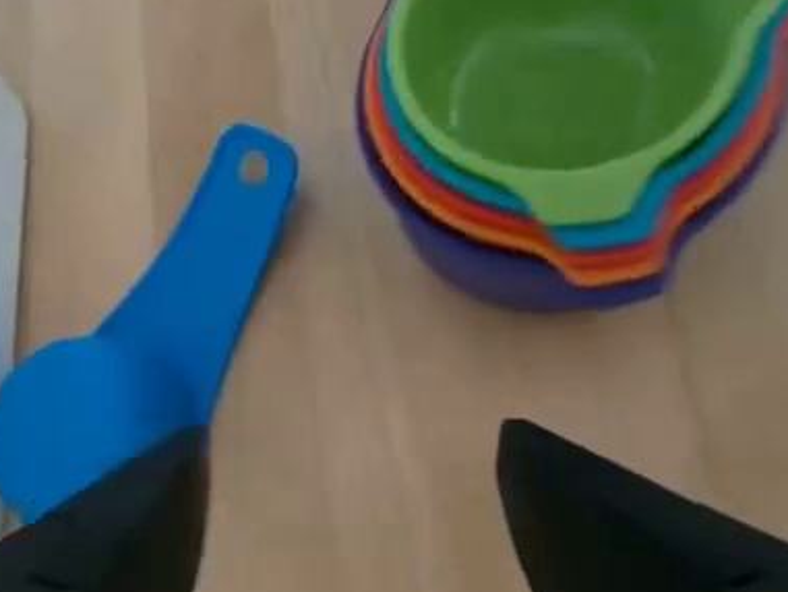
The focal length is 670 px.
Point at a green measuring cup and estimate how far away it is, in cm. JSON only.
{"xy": [569, 61], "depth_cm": 15.3}
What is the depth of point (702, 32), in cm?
13.2
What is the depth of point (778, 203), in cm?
16.9
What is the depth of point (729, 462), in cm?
15.9
